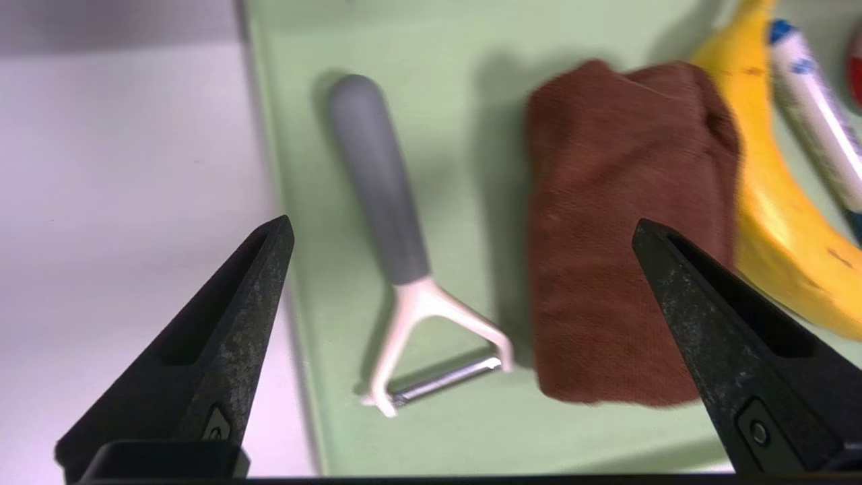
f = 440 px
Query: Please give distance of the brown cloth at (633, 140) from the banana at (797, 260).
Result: 10.4 cm
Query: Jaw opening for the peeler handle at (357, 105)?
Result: 2.1 cm
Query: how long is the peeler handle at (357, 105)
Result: 8.4 cm
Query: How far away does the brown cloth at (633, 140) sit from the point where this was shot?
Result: 14.6 cm
